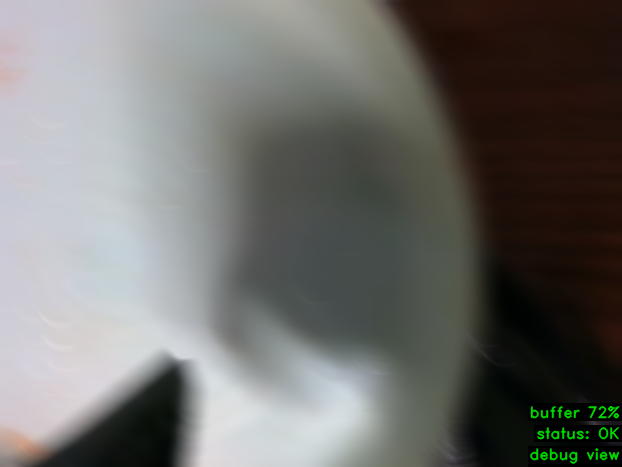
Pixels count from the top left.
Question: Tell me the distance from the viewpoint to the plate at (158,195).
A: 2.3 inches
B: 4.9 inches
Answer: B

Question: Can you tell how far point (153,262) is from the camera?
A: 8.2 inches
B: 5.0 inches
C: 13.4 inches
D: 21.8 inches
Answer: B

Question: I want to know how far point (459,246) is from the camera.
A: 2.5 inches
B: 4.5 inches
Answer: B

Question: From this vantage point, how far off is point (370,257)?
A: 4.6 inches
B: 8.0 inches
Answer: A

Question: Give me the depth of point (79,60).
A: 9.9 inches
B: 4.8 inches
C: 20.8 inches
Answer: B

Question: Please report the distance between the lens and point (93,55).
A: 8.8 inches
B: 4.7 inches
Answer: B

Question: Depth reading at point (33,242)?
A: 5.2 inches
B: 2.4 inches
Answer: A

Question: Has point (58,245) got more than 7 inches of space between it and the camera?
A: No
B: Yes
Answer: A

